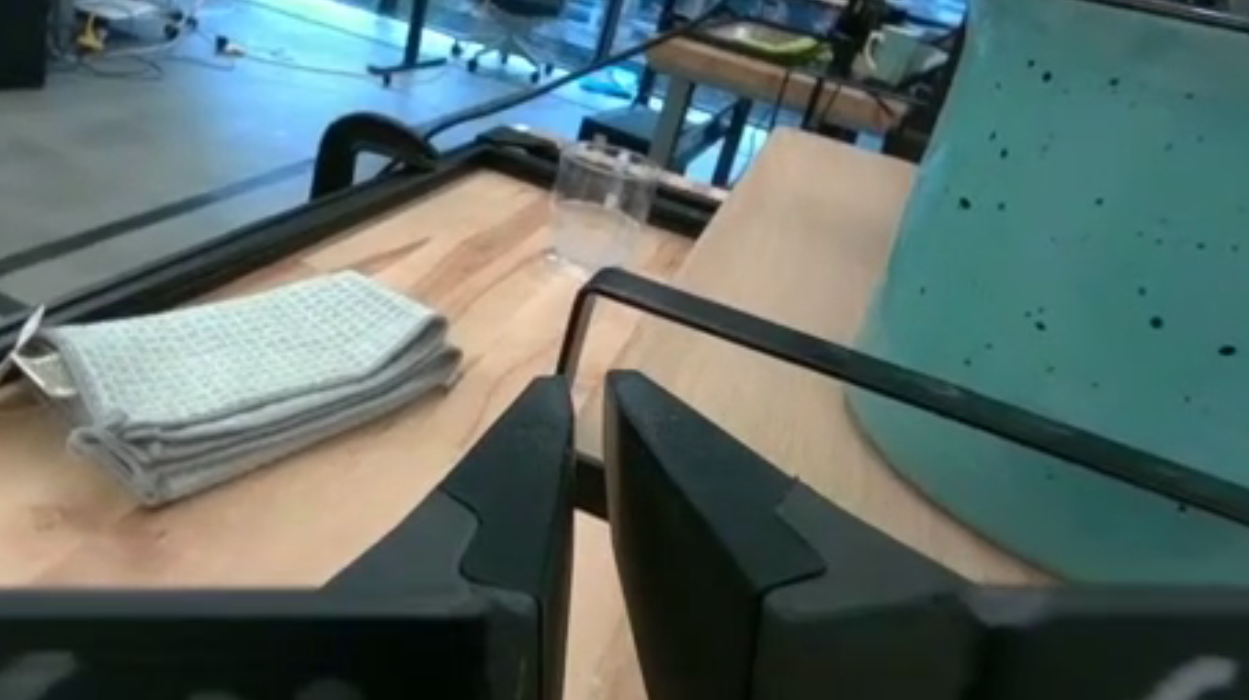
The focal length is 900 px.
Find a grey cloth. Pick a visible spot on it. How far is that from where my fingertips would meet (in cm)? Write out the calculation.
Where the fingertips would meet: at (582, 413), depth ≈ 11.0 cm
Grey cloth: at (224, 384), depth ≈ 38.1 cm
Forward = object depth - fingertip depth = 38.1 - 11.0 = 27.1 cm
Right of the fingertips ≈ -12.8 cm
Down from the fingertips ≈ 3.5 cm
Straight-line distance = sqrt(forward^2 + right^2 + down^2) = sqrt(27.1^2 + (-12.8)^2 + 3.5^2) = 30.2 cm
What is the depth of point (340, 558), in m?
0.34
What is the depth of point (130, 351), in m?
0.38
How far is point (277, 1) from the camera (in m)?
5.23
